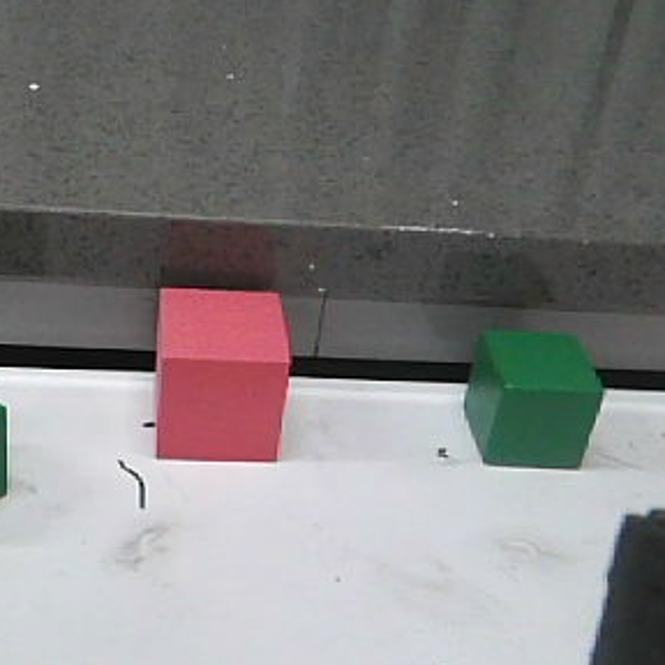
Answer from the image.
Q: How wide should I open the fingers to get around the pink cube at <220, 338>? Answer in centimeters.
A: 5.9 centimetres
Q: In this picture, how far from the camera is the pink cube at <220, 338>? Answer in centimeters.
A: 52.2 centimetres
